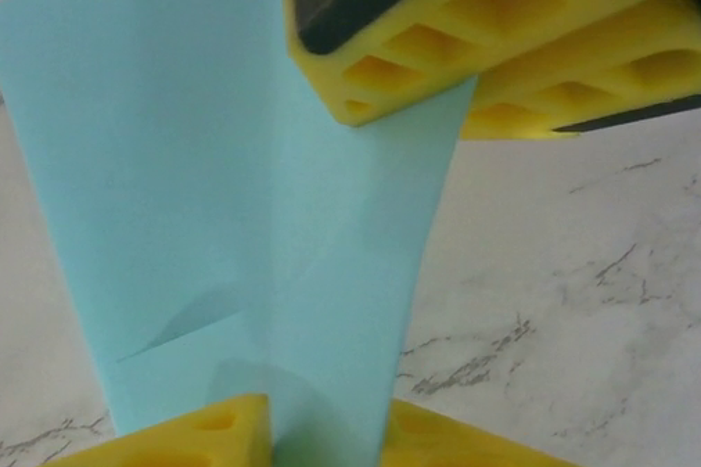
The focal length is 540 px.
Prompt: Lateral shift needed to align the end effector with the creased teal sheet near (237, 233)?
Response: 2 centimeters left

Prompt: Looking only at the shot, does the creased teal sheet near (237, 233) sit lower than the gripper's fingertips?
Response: no

